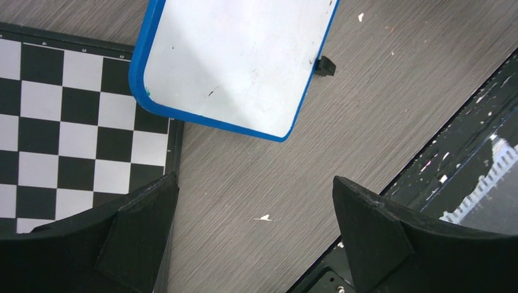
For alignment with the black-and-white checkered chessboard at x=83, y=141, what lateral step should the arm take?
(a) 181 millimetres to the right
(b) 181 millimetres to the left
b

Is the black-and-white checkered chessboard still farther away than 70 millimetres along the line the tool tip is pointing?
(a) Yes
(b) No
a

